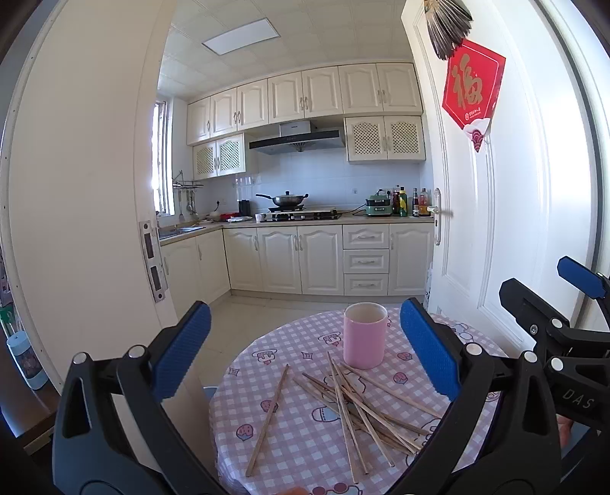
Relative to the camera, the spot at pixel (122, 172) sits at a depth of 26.2 cm.
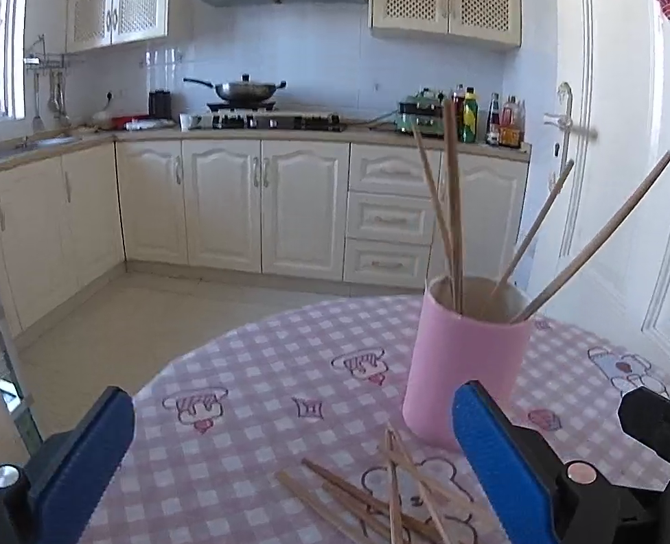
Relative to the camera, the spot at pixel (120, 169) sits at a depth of 194.6 cm.
